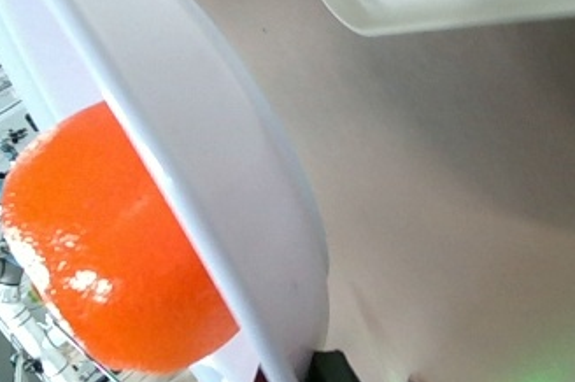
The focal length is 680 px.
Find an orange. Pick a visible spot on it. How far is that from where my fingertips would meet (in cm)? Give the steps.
Where the fingertips would meet: pixel (313, 379), depth ≈ 16.4 cm
Orange: pixel (95, 233), depth ≈ 15.3 cm
Ahead = object depth − fingertip depth = 15.3 − 16.4 = -1.1 cm
Right of the fingertips ≈ -4.9 cm
Down from the fingertips ≈ -3.7 cm
Distance = √(ahead² + right² + down²) = √((-1.1)² + (-4.9)² + (-3.7)²) = 6.2 cm
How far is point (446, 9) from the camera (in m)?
0.312
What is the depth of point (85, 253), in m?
0.152
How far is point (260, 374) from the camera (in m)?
0.144
